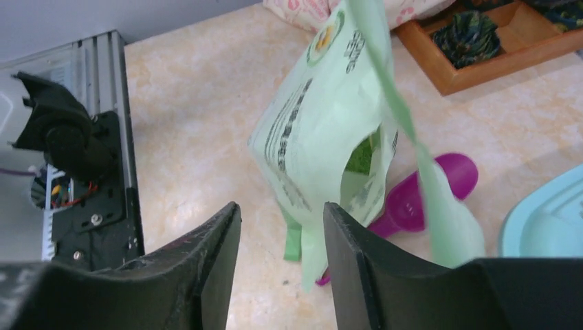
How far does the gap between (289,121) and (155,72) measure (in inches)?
16.35

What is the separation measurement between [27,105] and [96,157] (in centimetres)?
10.9

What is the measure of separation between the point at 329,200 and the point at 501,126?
0.355 meters

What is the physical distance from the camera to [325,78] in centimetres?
20.7

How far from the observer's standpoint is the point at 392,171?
0.405m

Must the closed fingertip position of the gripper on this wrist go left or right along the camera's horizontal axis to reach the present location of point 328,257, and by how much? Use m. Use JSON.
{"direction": "right", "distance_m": 0.021}

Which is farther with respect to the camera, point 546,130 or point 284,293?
point 546,130

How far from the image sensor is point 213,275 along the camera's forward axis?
0.097 metres

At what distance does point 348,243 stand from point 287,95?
183 mm

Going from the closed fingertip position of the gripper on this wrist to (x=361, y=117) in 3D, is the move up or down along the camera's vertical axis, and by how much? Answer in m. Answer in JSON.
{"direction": "up", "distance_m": 0.050}

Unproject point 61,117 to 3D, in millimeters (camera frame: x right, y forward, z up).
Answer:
(-261, 334, 56)

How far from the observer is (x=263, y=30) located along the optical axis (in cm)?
55.2

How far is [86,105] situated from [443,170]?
56.7 centimetres

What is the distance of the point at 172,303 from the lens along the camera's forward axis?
0.209 ft

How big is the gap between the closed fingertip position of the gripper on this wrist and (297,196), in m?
0.087

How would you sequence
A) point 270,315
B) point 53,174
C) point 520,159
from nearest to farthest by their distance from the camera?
point 270,315 < point 520,159 < point 53,174

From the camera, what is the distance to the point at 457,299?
0.042 metres

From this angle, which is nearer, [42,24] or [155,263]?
[155,263]

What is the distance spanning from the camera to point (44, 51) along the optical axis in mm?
580

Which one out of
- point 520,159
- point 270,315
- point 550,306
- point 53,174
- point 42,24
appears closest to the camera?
point 550,306

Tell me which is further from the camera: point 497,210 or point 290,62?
point 290,62

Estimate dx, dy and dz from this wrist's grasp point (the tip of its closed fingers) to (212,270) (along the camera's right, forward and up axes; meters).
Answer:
(-0.022, -0.053, -0.013)

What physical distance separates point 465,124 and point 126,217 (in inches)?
19.60

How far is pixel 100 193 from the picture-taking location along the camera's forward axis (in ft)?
1.384

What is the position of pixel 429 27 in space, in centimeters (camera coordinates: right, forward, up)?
(22.8, 48.9, 23.2)

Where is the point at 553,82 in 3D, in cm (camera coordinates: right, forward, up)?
(39.5, 44.2, 12.8)

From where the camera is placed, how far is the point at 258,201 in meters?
0.406
